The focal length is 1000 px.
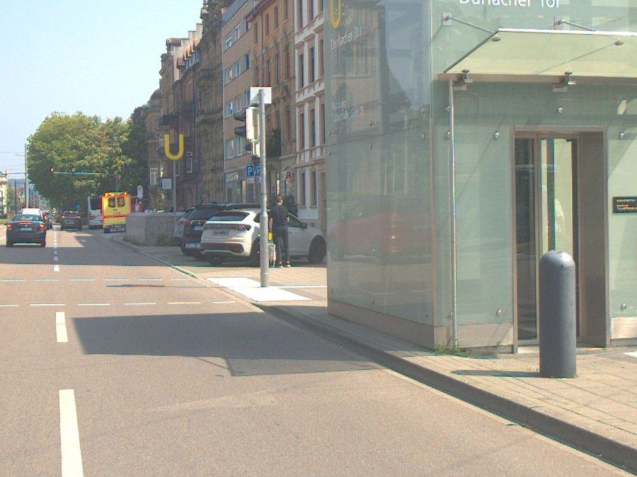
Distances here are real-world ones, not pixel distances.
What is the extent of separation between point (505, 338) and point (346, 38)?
166 inches

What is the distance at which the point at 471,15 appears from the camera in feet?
32.1

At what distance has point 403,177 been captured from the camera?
34.6 feet

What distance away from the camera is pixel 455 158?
31.6ft

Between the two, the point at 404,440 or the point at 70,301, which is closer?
the point at 404,440

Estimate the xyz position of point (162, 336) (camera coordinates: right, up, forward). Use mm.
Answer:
(-1814, -1086, 11592)

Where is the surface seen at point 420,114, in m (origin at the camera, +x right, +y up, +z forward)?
(1.02, 1.19, 10.10)

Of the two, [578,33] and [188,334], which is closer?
[578,33]

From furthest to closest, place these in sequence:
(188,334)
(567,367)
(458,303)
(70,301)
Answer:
(70,301) → (188,334) → (458,303) → (567,367)

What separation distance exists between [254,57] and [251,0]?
4.85m

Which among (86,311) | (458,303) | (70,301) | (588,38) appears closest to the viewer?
(588,38)

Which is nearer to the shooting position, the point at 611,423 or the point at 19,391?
the point at 611,423

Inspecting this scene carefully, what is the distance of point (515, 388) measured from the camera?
25.7 feet

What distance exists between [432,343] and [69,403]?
380 centimetres

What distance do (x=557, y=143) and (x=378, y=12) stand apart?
2546 mm

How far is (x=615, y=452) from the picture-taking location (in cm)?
622

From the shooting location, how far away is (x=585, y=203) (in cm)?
1071

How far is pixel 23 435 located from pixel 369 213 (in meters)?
5.69

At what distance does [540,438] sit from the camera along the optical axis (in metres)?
6.73

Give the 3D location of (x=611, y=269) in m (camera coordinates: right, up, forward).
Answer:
(2.97, -0.30, 10.32)

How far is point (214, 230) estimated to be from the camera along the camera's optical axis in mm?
26291

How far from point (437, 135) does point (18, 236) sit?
35.6m

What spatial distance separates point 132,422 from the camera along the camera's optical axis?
7.10 metres
